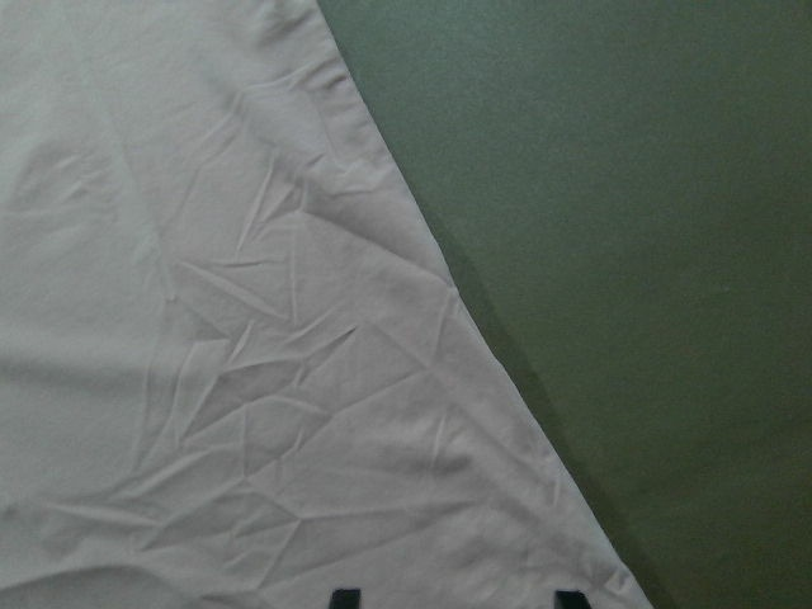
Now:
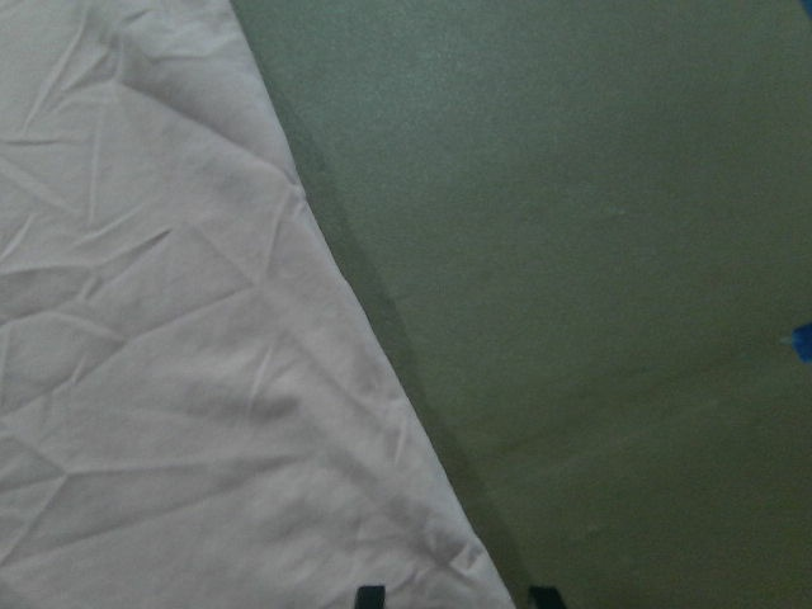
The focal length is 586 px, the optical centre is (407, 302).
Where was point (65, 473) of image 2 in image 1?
[298, 519]
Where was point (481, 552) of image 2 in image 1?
[628, 576]
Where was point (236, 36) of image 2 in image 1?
[391, 167]
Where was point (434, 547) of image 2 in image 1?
[590, 572]
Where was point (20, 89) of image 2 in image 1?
[231, 223]
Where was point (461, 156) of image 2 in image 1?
[583, 251]
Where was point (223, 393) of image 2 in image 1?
[411, 454]
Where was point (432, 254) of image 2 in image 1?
[566, 334]
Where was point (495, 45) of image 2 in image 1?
[604, 153]
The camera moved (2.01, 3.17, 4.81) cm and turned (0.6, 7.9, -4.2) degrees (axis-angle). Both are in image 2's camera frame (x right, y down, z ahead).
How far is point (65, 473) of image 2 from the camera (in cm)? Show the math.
Same point in image 1: (298, 519)
Lens distortion: small
With the camera's turn undone = (298, 519) rotated by (-0.6, -7.9, 4.2) degrees = (194, 523)
Shift in x = 194 - 65 = 129 px
Pixels from centre = 194 - 407 = -213 px
Depth = (focal length * move right - pixels from centre * move ahead) / shift = (586 * 2.01 - (-213) * 4.81) / 129 = (1177.86 - (-1024.53)) / 129 = 2202.39 / 129 = 17.1 cm
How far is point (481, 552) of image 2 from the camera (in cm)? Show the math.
Same point in image 1: (628, 576)
Lens distortion: small
With the camera's turn undone = (628, 576) rotated by (-0.6, -7.9, 4.2) degrees = (521, 585)
Shift in x = 521 - 481 = 40 px
Pixels from centre = 521 - 407 = 114 px
Depth = (focal length * move right - pixels from centre * move ahead) / shift = (586 * 2.01 - 114 * 4.81) / 40 = (1177.86 - 548.34) / 40 = 629.52 / 40 = 15.7 cm
